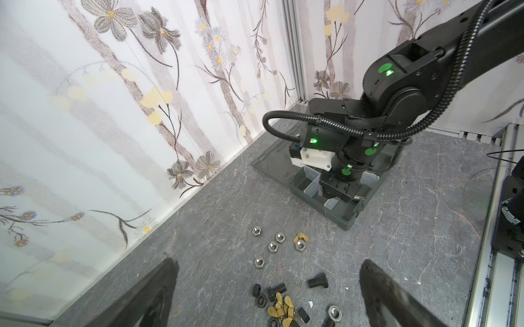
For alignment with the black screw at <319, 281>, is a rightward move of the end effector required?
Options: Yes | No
Yes

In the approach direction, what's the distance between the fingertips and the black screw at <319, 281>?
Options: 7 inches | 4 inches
7 inches

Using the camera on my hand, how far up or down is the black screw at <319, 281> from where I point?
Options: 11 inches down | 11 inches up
11 inches down

